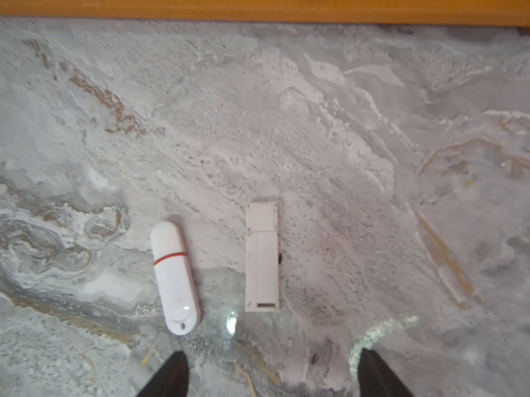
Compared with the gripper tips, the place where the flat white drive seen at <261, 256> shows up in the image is higher.
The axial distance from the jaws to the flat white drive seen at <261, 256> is 0.06 meters.
